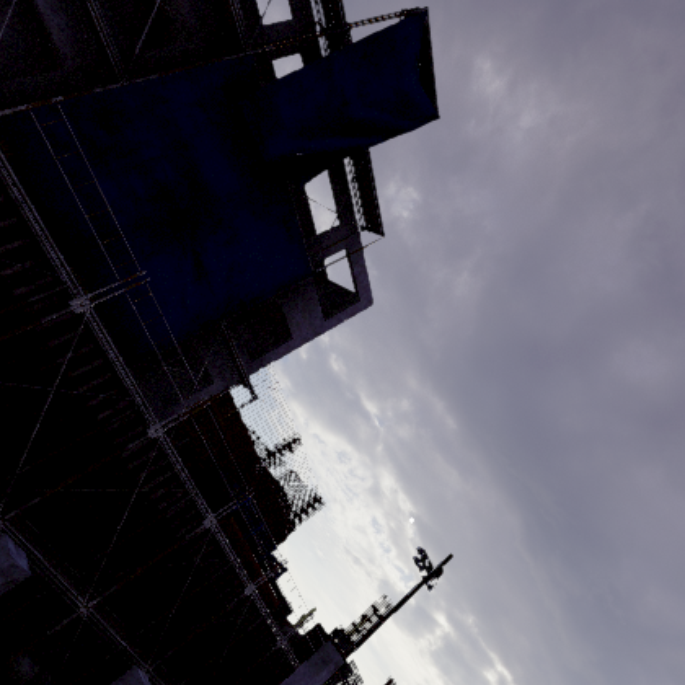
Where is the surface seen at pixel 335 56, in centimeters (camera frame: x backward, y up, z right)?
(-1854, 998, -19)

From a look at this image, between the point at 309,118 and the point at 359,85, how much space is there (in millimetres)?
2502

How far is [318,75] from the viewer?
1849cm

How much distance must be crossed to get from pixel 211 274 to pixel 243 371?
4.50m

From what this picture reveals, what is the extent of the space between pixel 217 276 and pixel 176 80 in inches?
245

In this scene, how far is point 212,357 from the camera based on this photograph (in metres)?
22.4

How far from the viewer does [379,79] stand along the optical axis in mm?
19902

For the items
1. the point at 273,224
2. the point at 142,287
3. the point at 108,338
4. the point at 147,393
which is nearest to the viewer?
the point at 108,338

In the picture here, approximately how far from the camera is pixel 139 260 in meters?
17.6

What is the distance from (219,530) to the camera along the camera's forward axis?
61.1ft

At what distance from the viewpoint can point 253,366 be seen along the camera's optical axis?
23.7 metres

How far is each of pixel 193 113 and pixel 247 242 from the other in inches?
176

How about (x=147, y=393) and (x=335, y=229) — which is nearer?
(x=147, y=393)

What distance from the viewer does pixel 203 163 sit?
17.7 m

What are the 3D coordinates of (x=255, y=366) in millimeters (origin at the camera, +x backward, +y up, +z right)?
(-23783, -1068, -3802)

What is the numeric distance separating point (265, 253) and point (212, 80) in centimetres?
587

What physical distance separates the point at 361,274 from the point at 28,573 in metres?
18.8

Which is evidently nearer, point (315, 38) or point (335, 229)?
point (315, 38)

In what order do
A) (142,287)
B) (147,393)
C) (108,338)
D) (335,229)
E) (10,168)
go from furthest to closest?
(335,229), (147,393), (142,287), (108,338), (10,168)

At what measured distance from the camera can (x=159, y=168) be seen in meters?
16.9

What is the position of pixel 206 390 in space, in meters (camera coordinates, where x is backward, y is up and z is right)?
(-22.78, -2.05, -5.67)

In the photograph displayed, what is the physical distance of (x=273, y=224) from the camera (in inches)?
782

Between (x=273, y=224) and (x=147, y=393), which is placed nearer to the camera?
(x=273, y=224)
